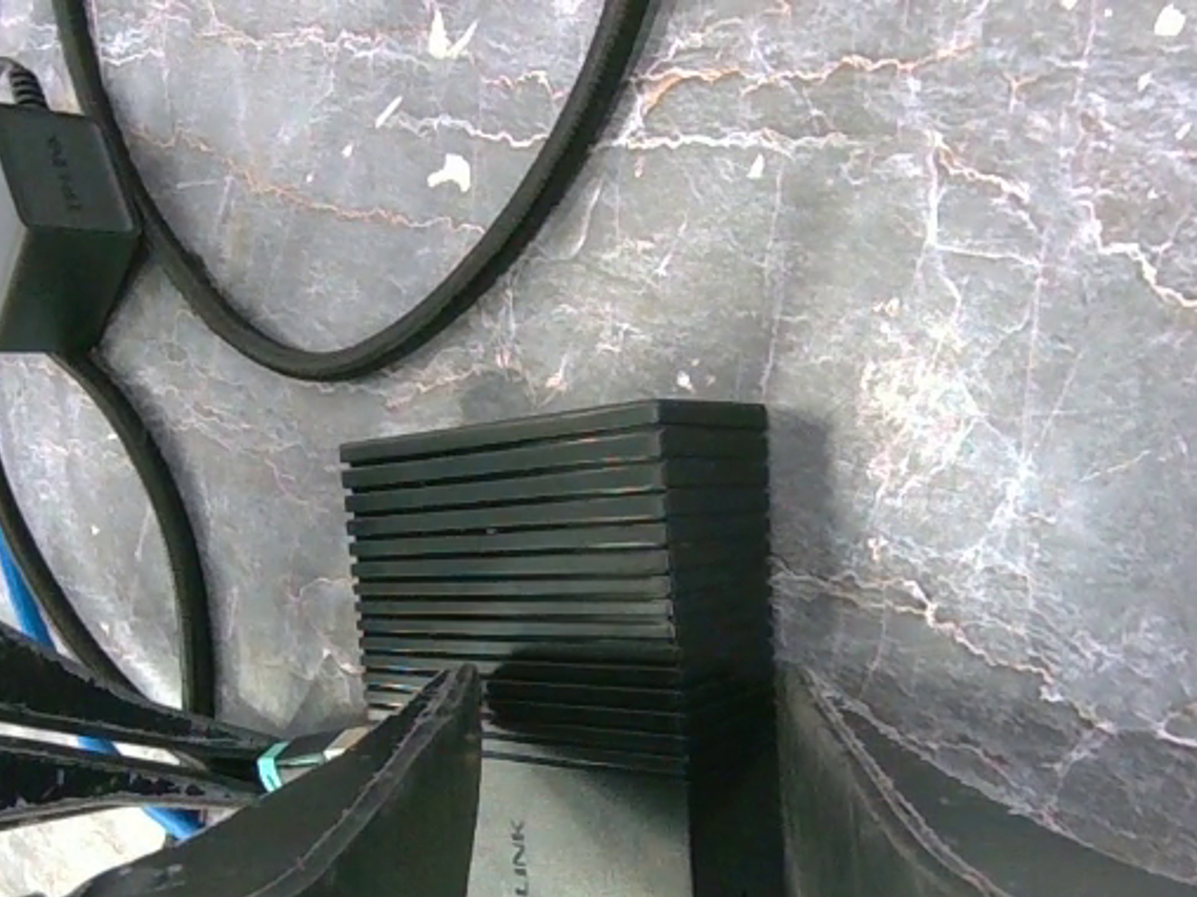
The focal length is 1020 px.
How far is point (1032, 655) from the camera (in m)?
0.13
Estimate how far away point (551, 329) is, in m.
0.18
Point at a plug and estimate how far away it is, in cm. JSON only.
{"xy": [43, 237], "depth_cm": 23.2}
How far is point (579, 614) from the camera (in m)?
0.14
